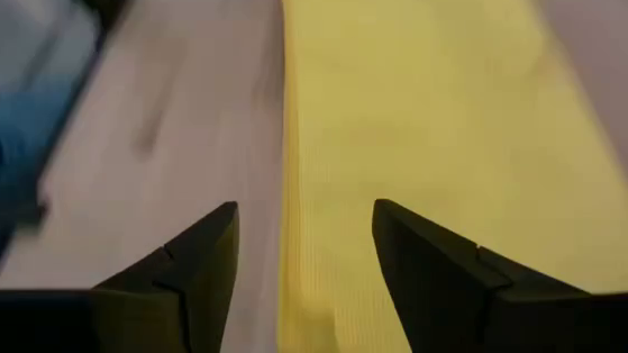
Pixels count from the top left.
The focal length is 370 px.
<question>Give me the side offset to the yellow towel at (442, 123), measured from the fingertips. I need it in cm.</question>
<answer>8.1 to the right</answer>
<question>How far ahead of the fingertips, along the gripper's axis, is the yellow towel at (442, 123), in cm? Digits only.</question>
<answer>9.1</answer>
